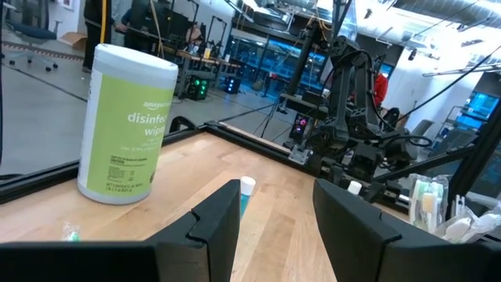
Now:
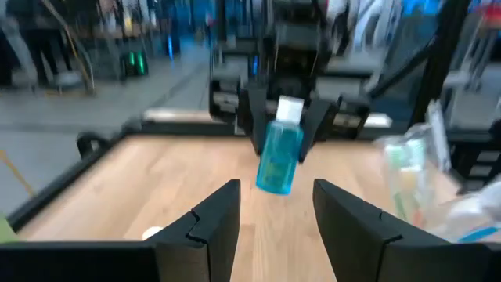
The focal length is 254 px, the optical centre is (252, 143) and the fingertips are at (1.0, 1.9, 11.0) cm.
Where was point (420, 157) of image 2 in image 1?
[440, 193]
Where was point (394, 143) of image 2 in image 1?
[422, 180]
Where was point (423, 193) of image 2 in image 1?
[435, 217]
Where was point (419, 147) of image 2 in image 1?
[441, 188]
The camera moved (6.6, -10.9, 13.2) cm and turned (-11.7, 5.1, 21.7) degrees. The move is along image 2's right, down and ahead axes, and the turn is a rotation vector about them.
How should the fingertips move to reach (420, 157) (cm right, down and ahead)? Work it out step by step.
In image 1: (440, 193)
Lens distortion: small
Corrected for the turn = (440, 193) rotated by (11.7, -5.1, -21.7) degrees = (404, 75)
Disparity in y = 75 - 157 = -82 px
Pixels from centre = 75 - 143 = -68 px
Depth = (focal length * move down - pixels from centre * move ahead) / disparity = (254 * (-10.9) - (-68) * 13.2) / (-82) = (-2768.6 - (-897.6)) / (-82) = -1871 / (-82) = 22.8 cm
Right of the camera: about 15.3 cm
Down from the camera: about 1.2 cm
From the fingertips = (right, down, depth) - fingertips = (15.3, 1.2, 22.8) - (1.0, 1.9, 11.0) = (14.3, -0.7, 11.8) cm
Between the fingers? no
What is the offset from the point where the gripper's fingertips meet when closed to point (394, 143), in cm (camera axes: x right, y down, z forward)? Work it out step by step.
In image 1: (422, 180)
Lens distortion: small
Corrected for the turn = (422, 180) rotated by (11.7, -5.1, -21.7) degrees = (386, 70)
Disparity in y = 70 - 143 = -73 px
Pixels from centre = 70 - 143 = -73 px
Depth = (focal length * move down - pixels from centre * move ahead) / disparity = (254 * (-10.9) - (-73) * 13.2) / (-73) = (-2768.6 - (-963.6)) / (-73) = -1805 / (-73) = 24.7 cm
Right of the camera = (x - centre x) * depth / focal length = (394 - 252) * 24.7 / 254 = 13.8 cm
Down from the camera = (y - centre y) * depth / focal length = (143 - 143) * 24.7 / 254 = 0.0 cm
From the fingertips = (right, down, depth) - fingertips = (13.8, 0.0, 24.7) - (1.0, 1.9, 11.0) = (12.8, -1.9, 13.7) cm
Between the fingers? no
